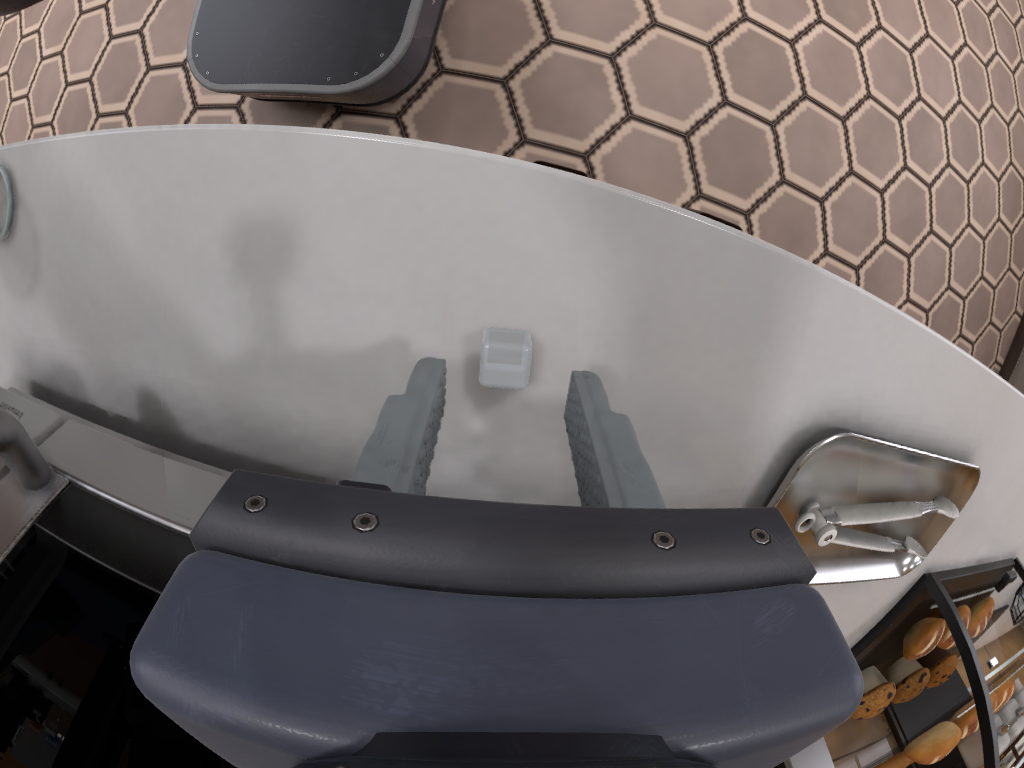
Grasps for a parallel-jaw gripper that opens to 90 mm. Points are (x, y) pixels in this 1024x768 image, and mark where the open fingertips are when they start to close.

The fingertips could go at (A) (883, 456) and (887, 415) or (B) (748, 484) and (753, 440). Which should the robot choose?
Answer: A

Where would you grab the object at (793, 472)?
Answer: [[873, 454], [887, 414]]

